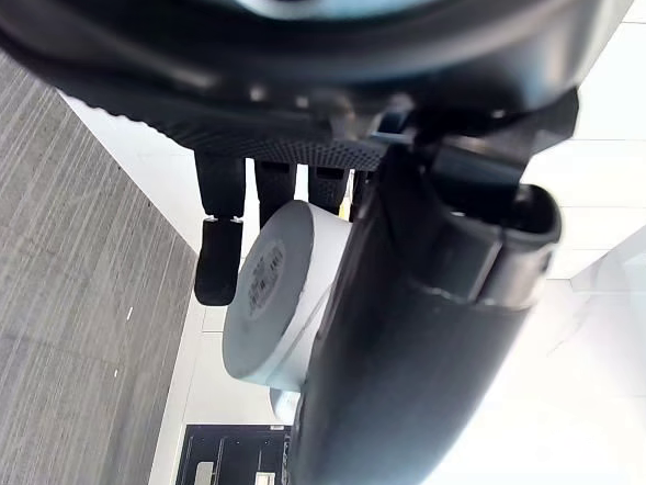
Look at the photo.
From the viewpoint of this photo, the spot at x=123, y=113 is 65 mm away.
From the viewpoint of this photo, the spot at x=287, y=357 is 87 mm away.
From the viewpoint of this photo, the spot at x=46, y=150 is 1072 mm away.
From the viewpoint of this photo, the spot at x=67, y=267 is 1124 mm away.
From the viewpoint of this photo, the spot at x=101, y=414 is 1221 mm away.
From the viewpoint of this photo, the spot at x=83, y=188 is 1215 mm away.
